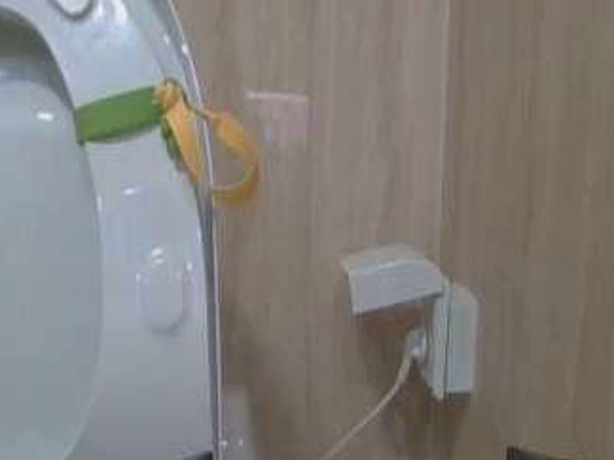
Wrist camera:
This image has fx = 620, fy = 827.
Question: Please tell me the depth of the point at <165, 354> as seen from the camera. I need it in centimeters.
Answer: 44.1 cm from the camera.

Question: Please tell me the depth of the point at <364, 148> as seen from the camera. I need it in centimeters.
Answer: 83.3 cm from the camera.

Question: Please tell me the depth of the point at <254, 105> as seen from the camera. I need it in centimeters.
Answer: 82.3 cm from the camera.

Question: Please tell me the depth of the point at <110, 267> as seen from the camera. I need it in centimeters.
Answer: 46.6 cm from the camera.

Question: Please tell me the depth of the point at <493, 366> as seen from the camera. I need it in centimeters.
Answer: 66.8 cm from the camera.

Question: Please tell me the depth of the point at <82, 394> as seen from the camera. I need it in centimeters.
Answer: 50.7 cm from the camera.

